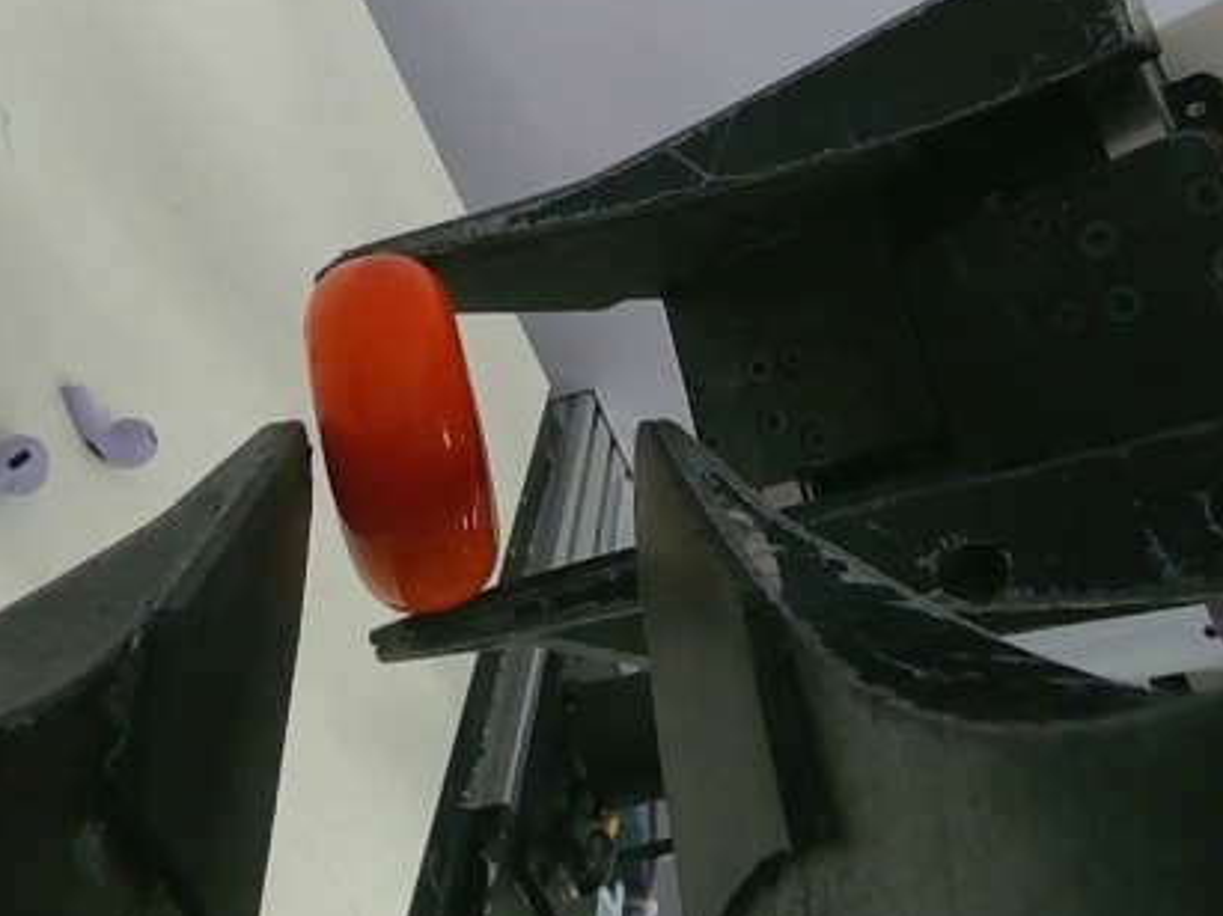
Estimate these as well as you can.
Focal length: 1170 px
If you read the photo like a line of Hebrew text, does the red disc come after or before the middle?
after
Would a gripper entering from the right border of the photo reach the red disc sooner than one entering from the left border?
no
